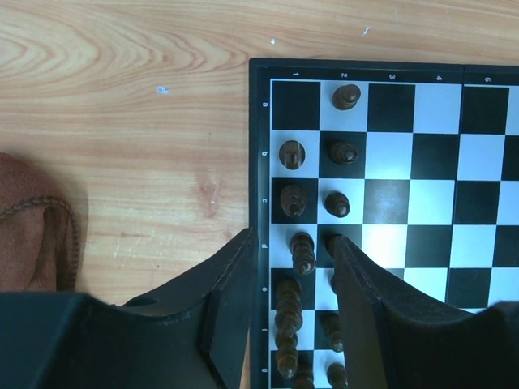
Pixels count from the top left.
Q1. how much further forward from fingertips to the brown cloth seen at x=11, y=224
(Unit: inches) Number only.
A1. 1.5

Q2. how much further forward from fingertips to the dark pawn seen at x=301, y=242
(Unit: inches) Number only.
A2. 1.7

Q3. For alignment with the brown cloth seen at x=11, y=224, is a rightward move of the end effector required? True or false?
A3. False.

